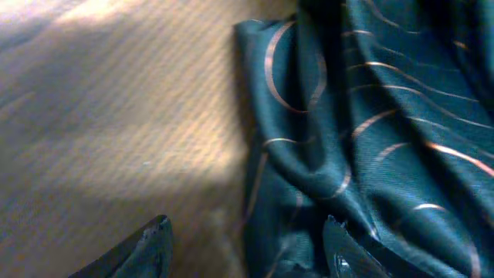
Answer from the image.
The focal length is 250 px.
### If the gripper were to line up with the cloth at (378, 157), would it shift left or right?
right

